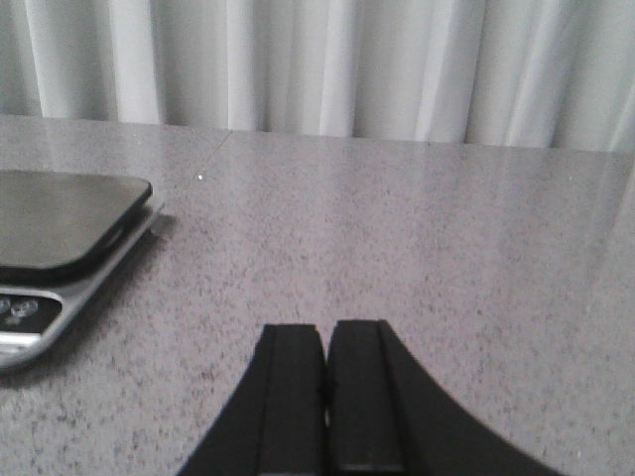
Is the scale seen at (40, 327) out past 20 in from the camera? No.
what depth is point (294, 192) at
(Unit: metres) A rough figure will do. 0.48 m, roughly.
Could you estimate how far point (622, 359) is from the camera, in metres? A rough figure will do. Looks like 0.28 m.
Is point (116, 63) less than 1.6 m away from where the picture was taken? Yes.
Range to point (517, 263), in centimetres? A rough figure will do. Somewhere near 37 cm.
